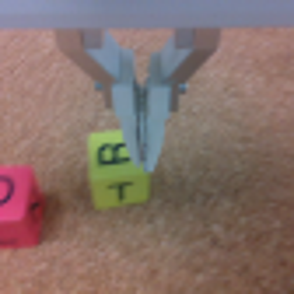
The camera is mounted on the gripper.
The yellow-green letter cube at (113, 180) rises 3.7 centimeters from the table.
